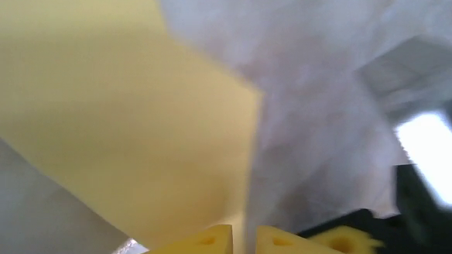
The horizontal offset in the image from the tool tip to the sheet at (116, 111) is 1.5 inches to the left.
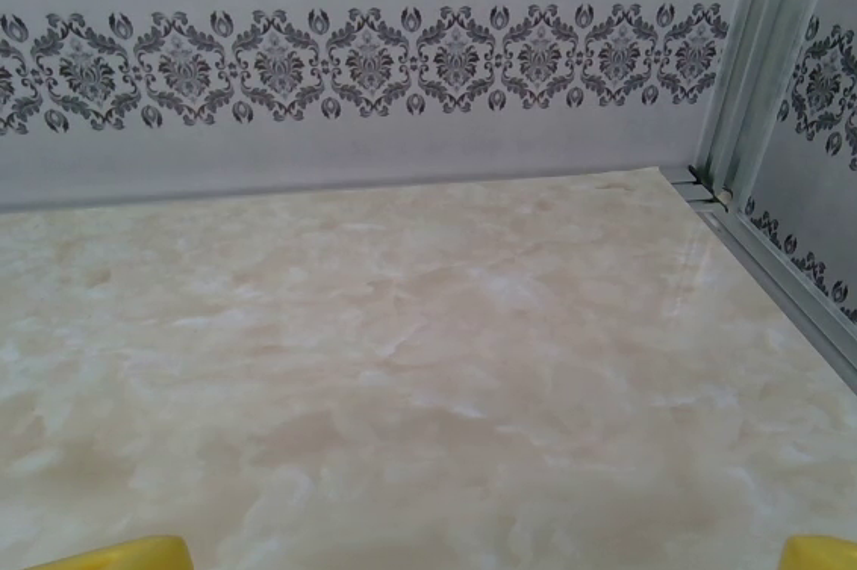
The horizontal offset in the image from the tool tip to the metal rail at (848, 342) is 8.8 inches to the right.
